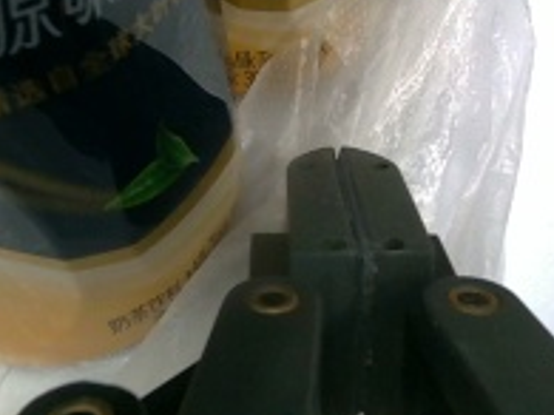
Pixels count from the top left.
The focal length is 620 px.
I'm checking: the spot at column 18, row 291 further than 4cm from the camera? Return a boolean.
true

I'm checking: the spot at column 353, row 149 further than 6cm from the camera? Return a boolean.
true

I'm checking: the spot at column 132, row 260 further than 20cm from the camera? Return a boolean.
false

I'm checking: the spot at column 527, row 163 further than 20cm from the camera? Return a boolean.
false

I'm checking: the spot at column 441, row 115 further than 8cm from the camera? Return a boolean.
true

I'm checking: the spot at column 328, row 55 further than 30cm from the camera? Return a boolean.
false

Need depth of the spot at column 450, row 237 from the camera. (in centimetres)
approx. 9.9cm

